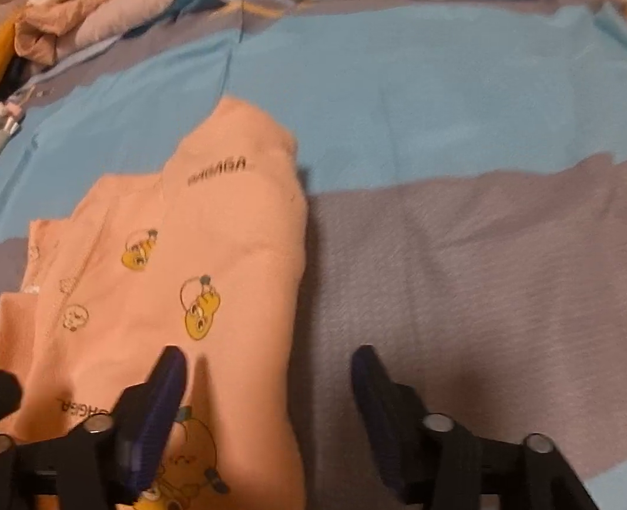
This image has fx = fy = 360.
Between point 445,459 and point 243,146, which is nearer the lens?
Point 445,459

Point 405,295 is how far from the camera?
0.162 m

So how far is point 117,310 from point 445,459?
0.154 m

